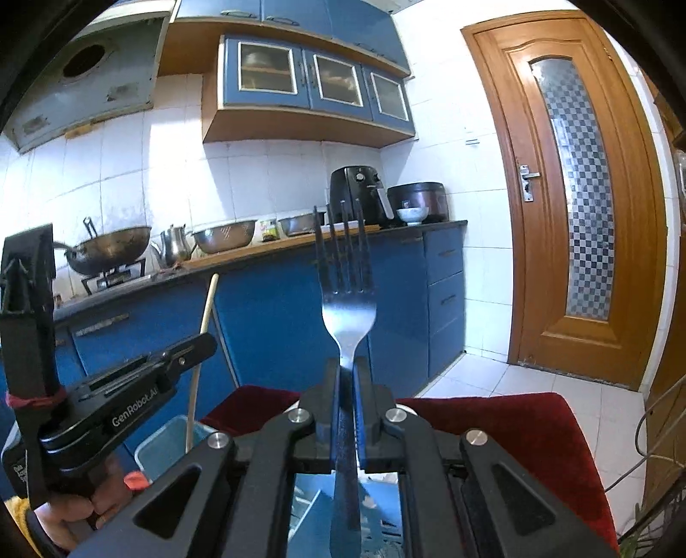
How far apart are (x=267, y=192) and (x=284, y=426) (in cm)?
123.0

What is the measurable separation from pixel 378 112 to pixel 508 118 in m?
0.67

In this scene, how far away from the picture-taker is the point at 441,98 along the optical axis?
1095mm

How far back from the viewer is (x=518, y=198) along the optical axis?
3.300 ft

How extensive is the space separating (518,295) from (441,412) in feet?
3.71

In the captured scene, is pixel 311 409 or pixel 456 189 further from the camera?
pixel 456 189

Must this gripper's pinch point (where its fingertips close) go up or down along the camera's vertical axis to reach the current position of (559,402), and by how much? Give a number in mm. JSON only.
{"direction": "down", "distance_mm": 115}

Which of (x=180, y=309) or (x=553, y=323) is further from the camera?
(x=553, y=323)

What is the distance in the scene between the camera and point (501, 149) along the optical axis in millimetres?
976

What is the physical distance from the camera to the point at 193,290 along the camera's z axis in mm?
538

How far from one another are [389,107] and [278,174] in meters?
0.72

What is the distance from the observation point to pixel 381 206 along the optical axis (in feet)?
3.46

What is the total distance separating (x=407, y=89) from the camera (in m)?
1.21

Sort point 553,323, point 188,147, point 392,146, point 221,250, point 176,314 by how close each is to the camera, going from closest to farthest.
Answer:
point 176,314, point 221,250, point 188,147, point 553,323, point 392,146

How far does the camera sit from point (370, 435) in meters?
0.07

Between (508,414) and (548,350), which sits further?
(548,350)

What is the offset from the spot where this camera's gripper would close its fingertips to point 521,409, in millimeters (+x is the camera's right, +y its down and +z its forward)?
(248, 119, 154)

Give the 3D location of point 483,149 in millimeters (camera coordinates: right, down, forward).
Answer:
(719, -764, 1054)

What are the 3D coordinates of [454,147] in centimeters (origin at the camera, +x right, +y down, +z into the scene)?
(60.3, -82.3, 117.0)

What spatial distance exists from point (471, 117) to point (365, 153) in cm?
70.2

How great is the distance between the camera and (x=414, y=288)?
1.06 m

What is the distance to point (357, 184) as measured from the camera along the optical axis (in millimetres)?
1051

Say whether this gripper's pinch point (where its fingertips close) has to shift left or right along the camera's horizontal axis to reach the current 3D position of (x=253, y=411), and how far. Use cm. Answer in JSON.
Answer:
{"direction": "left", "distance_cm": 15.1}

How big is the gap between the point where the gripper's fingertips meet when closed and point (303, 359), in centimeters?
65.7

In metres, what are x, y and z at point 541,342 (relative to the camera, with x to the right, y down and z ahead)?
(1.041, 0.233, 1.089)

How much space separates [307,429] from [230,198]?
1165 mm

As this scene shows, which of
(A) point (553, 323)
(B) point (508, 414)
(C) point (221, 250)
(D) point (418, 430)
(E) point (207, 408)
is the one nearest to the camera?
(D) point (418, 430)
